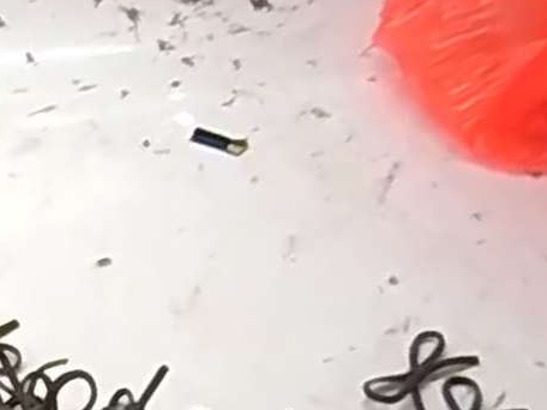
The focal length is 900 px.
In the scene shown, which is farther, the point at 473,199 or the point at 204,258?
the point at 473,199

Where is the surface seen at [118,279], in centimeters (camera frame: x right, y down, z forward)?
(-9.5, 4.6, 54.3)

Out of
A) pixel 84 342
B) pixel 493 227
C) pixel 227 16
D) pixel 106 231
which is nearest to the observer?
pixel 84 342

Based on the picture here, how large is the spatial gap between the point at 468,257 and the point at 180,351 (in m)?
0.207

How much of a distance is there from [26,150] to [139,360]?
0.659 feet

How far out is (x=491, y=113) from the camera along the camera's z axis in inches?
28.08

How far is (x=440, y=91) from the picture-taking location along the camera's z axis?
694mm

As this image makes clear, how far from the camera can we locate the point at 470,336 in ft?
1.840

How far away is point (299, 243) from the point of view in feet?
1.968

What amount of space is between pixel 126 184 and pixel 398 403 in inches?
8.98

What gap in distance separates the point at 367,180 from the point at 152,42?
209 mm

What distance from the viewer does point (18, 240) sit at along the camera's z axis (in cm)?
54.6

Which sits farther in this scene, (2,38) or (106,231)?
(2,38)

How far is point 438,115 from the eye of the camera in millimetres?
709

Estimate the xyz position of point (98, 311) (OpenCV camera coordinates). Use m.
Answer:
(-0.102, 0.063, 0.521)

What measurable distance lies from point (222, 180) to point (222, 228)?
0.049 meters

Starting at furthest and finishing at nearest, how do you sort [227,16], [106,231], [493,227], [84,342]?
[227,16] → [493,227] → [106,231] → [84,342]

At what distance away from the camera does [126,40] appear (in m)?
0.720

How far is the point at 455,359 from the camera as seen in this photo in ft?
1.785

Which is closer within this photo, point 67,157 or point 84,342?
point 84,342

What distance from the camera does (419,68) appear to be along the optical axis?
27.86 inches

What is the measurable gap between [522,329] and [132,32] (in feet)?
1.204

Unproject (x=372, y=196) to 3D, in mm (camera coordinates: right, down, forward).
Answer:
(67, -7, 659)
